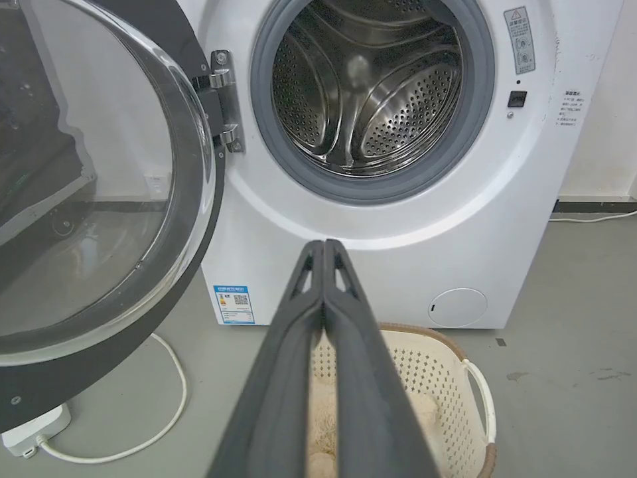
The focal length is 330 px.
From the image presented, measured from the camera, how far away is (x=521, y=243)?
539 millimetres

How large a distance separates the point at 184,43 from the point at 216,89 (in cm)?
7.1

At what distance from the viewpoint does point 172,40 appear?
0.345 metres

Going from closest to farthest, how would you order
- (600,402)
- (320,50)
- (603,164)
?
(600,402) → (320,50) → (603,164)

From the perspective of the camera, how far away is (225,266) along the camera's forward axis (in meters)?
0.615

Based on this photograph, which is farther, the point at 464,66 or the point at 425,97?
the point at 425,97

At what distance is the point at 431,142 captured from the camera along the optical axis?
0.504 meters

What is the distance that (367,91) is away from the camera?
2.558 feet

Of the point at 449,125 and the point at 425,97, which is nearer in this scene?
the point at 449,125

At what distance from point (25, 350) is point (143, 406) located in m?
0.440

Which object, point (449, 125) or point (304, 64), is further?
point (304, 64)

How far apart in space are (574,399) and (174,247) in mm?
710

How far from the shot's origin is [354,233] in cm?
57.1

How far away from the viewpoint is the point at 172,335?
0.732 m

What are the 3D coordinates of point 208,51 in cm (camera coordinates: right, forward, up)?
(-14.9, 43.3, 25.2)

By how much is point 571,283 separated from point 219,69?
0.935m

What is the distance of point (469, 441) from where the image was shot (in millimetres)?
414

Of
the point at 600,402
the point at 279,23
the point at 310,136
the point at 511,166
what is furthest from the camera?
the point at 310,136

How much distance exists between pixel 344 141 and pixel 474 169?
0.429m

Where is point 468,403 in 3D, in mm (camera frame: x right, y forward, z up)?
(207, 441, -228)

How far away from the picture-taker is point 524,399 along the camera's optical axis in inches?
22.36

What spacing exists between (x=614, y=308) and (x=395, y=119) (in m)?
0.696

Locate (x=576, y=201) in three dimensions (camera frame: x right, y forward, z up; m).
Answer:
(0.879, 1.048, 0.127)
